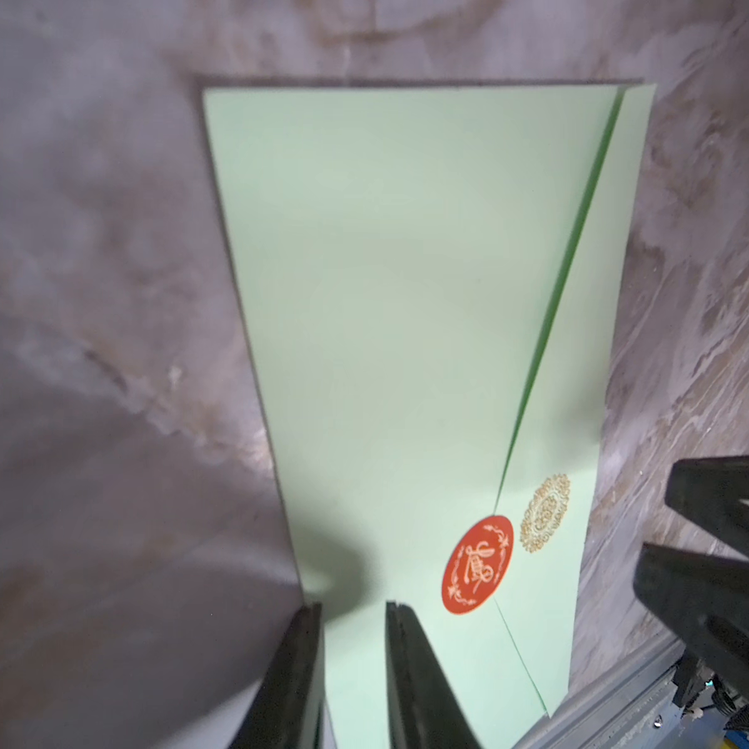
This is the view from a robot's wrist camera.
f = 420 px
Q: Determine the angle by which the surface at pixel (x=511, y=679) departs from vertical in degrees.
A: 90°
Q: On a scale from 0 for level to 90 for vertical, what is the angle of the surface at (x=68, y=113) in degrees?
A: 0°
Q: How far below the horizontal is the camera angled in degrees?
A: 52°
